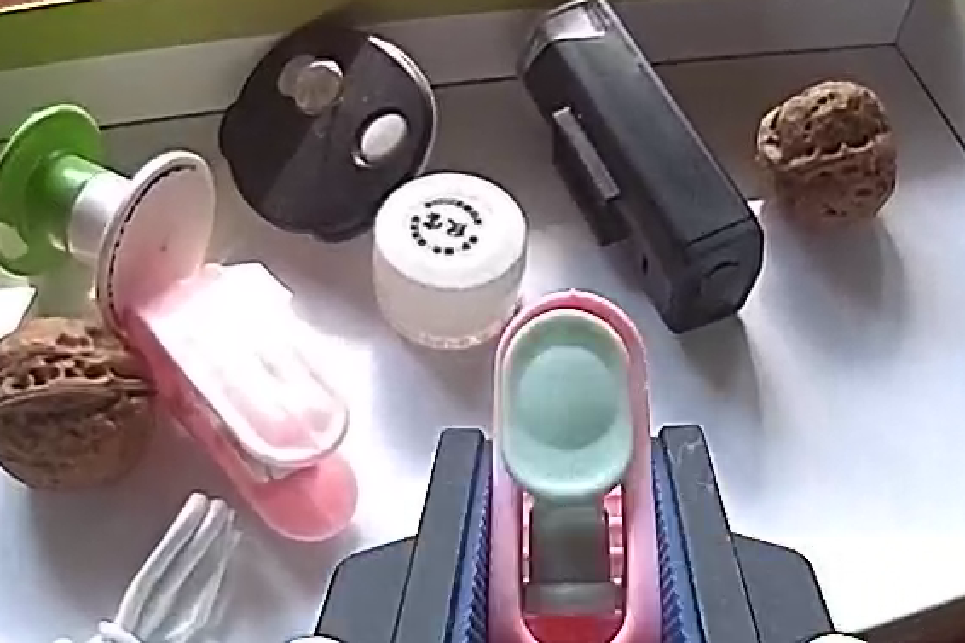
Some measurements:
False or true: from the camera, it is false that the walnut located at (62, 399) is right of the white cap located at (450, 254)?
true
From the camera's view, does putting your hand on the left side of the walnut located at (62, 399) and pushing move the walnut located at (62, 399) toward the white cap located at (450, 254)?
yes
